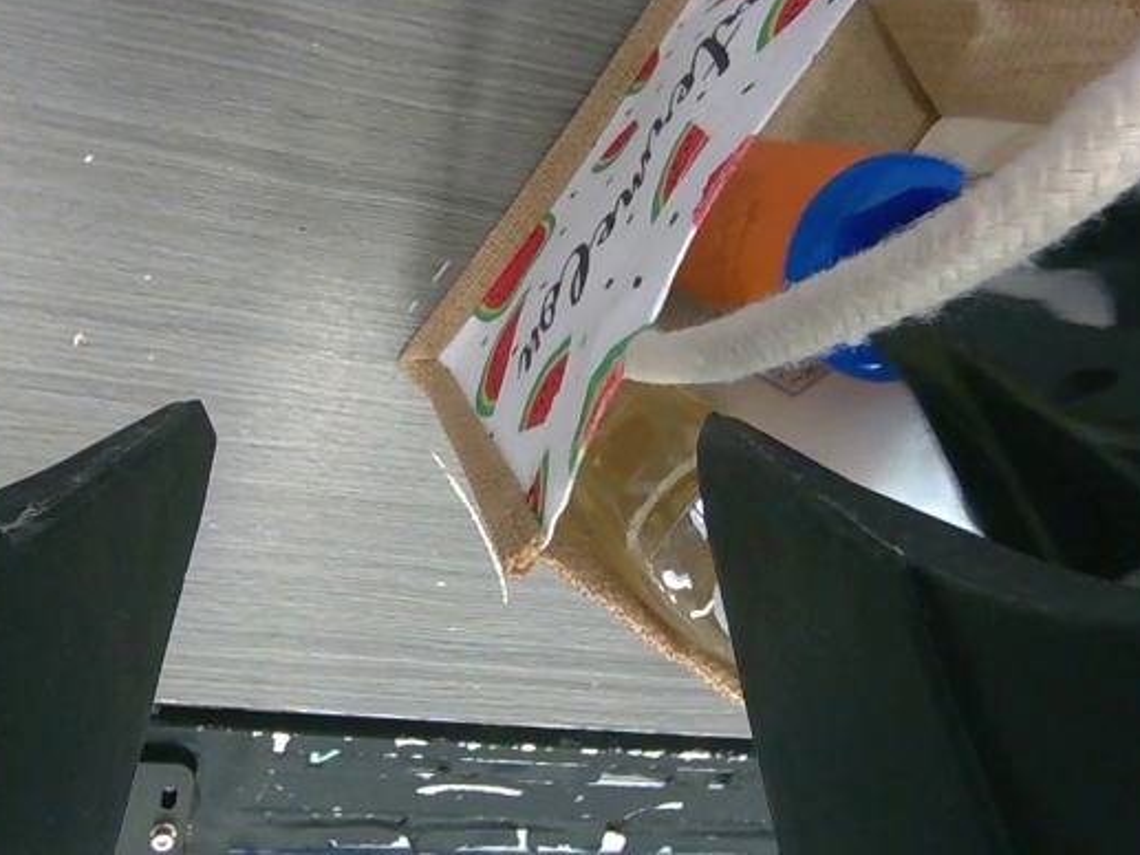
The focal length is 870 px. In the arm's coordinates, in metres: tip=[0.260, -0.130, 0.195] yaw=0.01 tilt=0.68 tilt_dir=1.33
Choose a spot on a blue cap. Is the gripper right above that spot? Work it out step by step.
Blue cap: at (874, 199)
Where the gripper would land: (359, 268)
Gap right in the image ≈ 0.100 m
Gap up in the image ≈ 0.037 m
Image right, in the arm's axes = (cos(yaw), sin(yaw)) = (cos(0.01), sin(0.01)) = (1.000, 0.010)
Image up, in the arm's axes = (-sin(yaw), cos(yaw)) = (-0.010, 1.000)
Move = gap right × image right + gap up × image up = 0.100 × (1.000, 0.010) + 0.037 × (-0.010, 1.000) = (0.100, 0.038) m
Goal = tip + move = (0.260, -0.130) + (0.100, 0.038) = (0.360, -0.092) m
Distance to move = √(0.100² + 0.038²) = 0.107 m
Lined up (within 0.02 m)? 0.107 ≥ 0.02, so no
